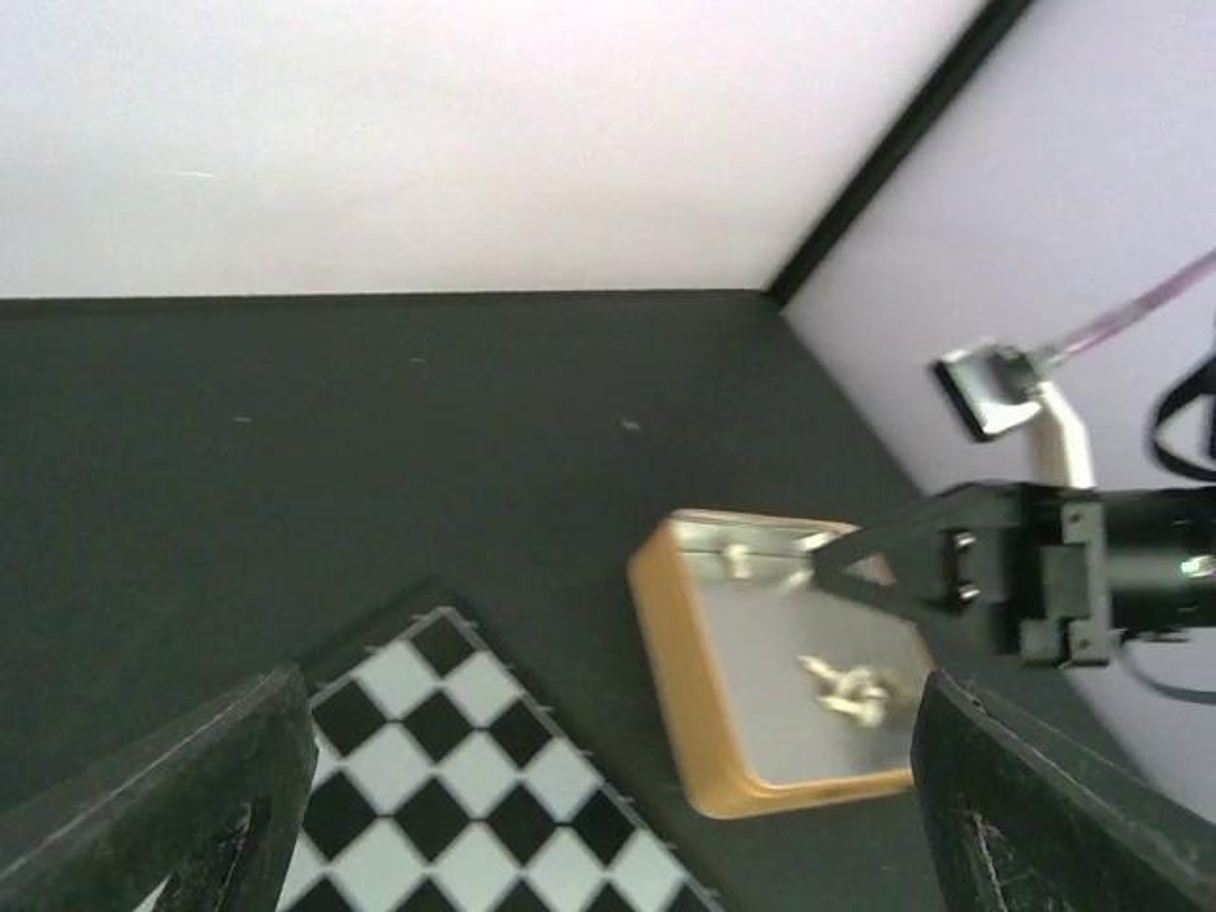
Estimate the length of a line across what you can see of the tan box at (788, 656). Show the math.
Actual span: about 19.1 cm
Opposite edges: (754, 518), (826, 803)
Span in the image = sqrt((826 - 754)^2 + (803 - 518)^2) = 294 px
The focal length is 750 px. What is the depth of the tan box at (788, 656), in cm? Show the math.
Depth = focal length * actual span / span in the image = 750 * 19.1 / 294 = 48.7 cm
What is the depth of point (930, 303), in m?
0.775
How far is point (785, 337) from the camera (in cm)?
82.4
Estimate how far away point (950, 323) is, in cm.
76.1
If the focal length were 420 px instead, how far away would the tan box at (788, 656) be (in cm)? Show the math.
Depth = focal length * actual span / span in the image = 420 * 19.1 / 294 = 27.3 cm
